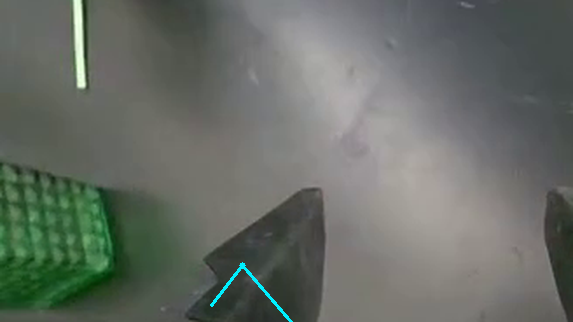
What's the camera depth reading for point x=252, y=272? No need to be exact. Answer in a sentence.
The z-distance from the camera to point x=252, y=272 is 0.07 m.
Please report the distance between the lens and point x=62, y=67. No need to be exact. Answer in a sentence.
The scene depth at point x=62, y=67 is 0.38 m.
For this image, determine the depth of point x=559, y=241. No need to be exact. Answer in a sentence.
The camera sees point x=559, y=241 at a depth of 0.09 m.
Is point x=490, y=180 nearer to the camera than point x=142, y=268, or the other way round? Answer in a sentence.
Of point x=142, y=268 and point x=490, y=180, the one in front from the camera's view is point x=490, y=180.
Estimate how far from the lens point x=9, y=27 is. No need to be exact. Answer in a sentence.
Looking through the camera, point x=9, y=27 is about 0.42 m away.
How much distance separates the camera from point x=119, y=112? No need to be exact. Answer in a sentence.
Point x=119, y=112 sits 0.35 m from the camera.
